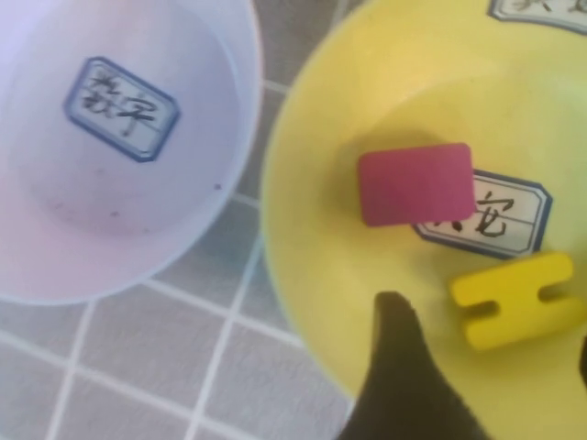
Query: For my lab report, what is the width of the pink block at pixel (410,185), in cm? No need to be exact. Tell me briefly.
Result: Just about 2cm.
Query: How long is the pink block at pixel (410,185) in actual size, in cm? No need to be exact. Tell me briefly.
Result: 3cm or so.
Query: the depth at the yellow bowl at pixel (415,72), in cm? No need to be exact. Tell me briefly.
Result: Somewhere near 17cm.
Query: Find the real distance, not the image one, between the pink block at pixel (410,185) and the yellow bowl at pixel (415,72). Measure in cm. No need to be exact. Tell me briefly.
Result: Roughly 3cm.
